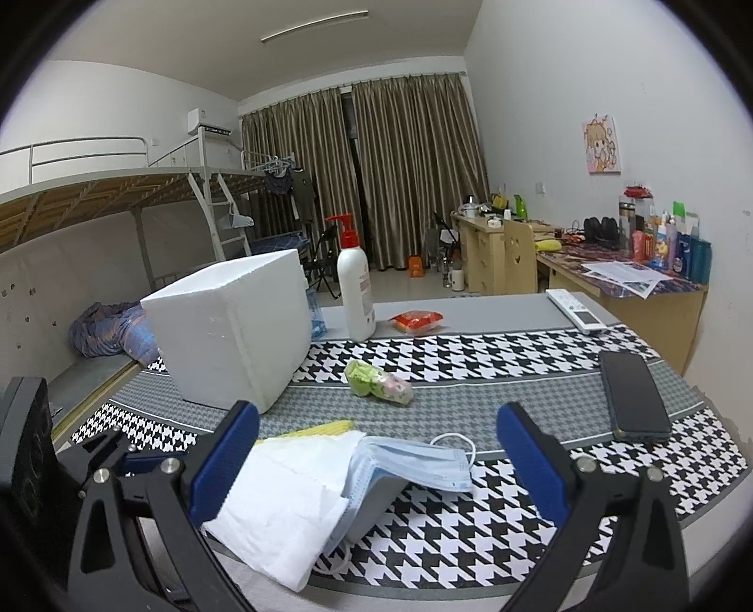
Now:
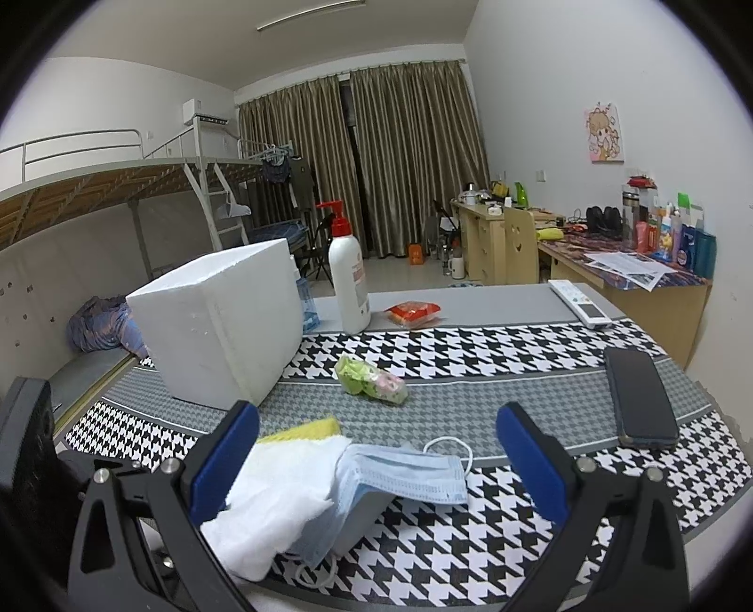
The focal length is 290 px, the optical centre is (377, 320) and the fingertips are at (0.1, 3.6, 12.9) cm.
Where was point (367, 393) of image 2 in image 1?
[375, 395]
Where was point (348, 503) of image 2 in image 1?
[364, 487]
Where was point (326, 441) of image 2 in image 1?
[343, 436]
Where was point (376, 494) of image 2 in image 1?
[390, 479]
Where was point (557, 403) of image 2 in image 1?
[554, 402]
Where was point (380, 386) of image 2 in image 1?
[388, 387]
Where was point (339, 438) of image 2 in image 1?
[354, 433]
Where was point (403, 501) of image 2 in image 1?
[411, 491]
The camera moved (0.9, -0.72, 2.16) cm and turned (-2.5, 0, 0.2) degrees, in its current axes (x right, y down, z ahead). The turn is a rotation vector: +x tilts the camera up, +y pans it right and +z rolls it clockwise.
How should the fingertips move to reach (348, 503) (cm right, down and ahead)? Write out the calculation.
Same point in image 1: (364, 487)
Lens distortion: too large to triangulate
Estimated depth ≈ 13.7 cm
Right of the camera ≈ -1.6 cm
Down from the camera ≈ 10.1 cm
Offset = (right, down, depth) - fingertips = (-1.6, 10.1, 13.7) - (0.1, 3.6, 12.9) = (-1.7, 6.5, 0.8) cm
Between the fingers? no
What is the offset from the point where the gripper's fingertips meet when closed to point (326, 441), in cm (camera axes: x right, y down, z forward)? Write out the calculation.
Same point in image 1: (343, 436)
Lens distortion: too large to triangulate
Estimated depth ≈ 19.2 cm
Right of the camera ≈ -3.6 cm
Down from the camera ≈ 8.6 cm
Offset = (right, down, depth) - fingertips = (-3.6, 8.6, 19.2) - (0.1, 3.6, 12.9) = (-3.7, 5.0, 6.3) cm
Between the fingers? no
